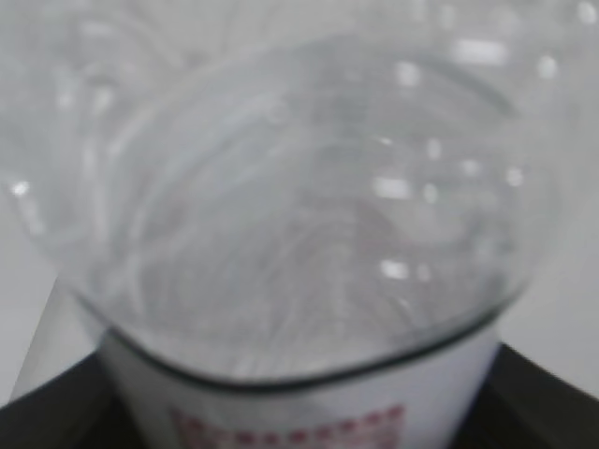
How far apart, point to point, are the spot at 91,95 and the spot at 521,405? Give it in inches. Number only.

11.8

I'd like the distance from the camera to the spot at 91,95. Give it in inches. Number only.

11.7

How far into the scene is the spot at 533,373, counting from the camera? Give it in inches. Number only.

3.1

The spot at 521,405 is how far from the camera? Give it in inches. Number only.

2.7

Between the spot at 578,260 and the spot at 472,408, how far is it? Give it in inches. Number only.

10.1

